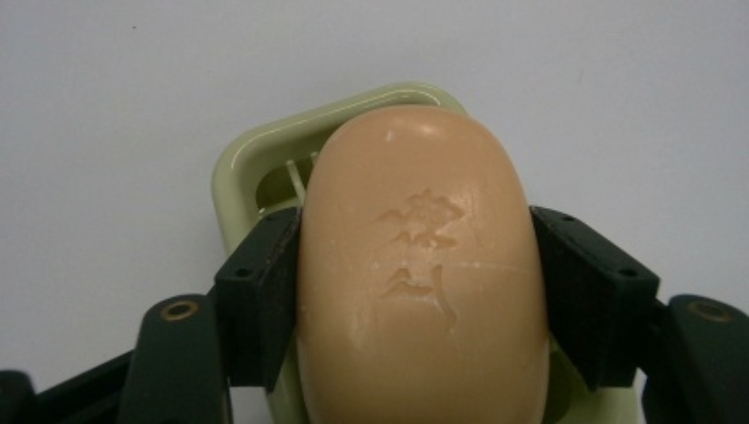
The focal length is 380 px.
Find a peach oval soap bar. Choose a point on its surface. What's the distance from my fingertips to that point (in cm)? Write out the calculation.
Where the fingertips would meet: at (407, 237), depth ≈ 11.4 cm
Peach oval soap bar: at (423, 341), depth ≈ 6.6 cm
Forward = object depth - fingertip depth = 6.6 - 11.4 = -4.8 cm
Right of the fingertips ≈ -0.1 cm
Down from the fingertips ≈ 1.5 cm
Distance = sqrt(forward^2 + right^2 + down^2) = sqrt((-4.8)^2 + (-0.1)^2 + 1.5^2) = 5.0 cm
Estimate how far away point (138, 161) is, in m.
0.157
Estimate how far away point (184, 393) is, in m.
0.049
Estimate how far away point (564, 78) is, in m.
0.175
